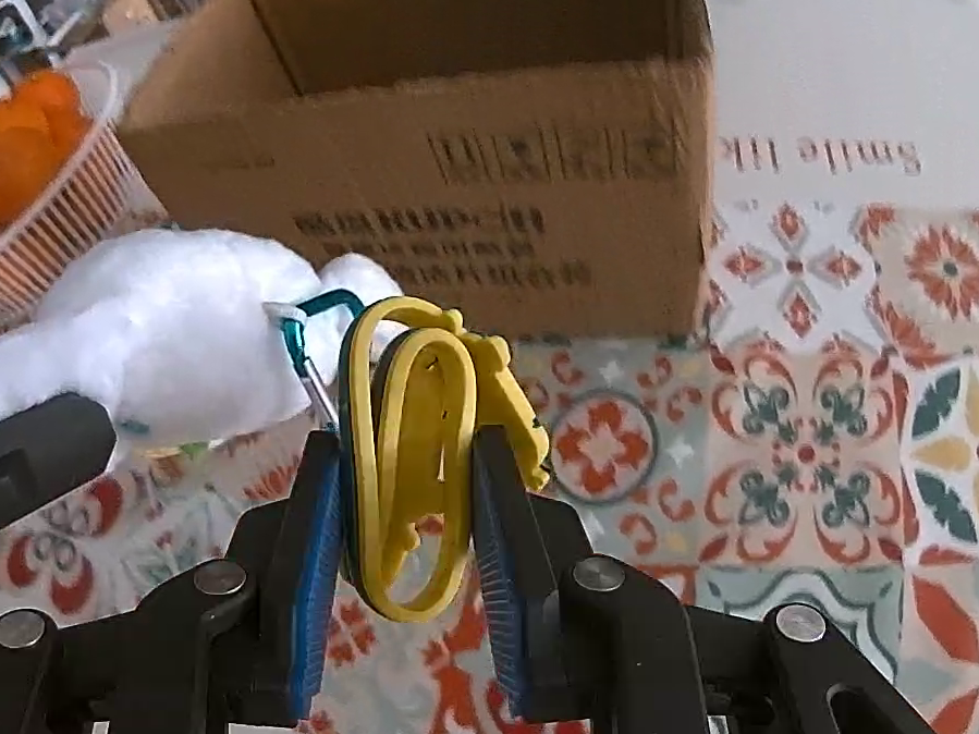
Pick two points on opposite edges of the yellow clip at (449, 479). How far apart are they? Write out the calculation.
Physical size ~ 5.3 cm
Edge pixels: (428, 303), (461, 580)
Size in the image = sqrt((461 - 428)**2 + (580 - 303)**2) = 279 px
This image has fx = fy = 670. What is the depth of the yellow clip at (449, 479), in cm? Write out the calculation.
Distance = focal length * physical size / size in the image = 670 * 5.3 / 279 = 12.7 cm
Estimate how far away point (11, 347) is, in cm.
11.8
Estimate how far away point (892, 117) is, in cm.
32.8
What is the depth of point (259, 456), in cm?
32.7
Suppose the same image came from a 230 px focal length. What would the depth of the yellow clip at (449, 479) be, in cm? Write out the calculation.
Distance = focal length * physical size / size in the image = 230 * 5.3 / 279 = 4.4 cm
